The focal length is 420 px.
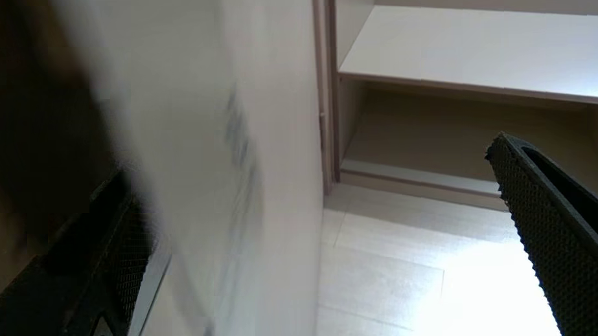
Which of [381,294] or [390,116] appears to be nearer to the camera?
[381,294]

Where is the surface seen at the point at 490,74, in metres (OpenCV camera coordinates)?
(0.477, -0.233, 1.048)

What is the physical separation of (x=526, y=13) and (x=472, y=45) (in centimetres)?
29.4

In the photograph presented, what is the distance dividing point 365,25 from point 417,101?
0.376 metres

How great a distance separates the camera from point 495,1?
1304 mm

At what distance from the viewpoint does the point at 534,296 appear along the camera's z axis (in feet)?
3.439

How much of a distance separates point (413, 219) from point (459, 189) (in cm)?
15.8

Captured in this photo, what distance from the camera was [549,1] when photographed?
126.3cm

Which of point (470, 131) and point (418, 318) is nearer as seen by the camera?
point (418, 318)

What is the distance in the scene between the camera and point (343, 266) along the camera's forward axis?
112.2 centimetres

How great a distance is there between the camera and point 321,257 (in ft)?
3.706

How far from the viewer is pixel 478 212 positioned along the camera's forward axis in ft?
4.074

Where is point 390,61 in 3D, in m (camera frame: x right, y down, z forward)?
(0.245, -0.288, 1.138)

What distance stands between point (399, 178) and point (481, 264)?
0.321m

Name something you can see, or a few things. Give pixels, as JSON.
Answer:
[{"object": "sign", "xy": [193, 136]}]

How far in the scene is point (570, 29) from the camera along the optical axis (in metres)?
1.202

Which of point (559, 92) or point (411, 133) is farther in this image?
point (411, 133)

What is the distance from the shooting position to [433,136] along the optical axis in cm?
138.9
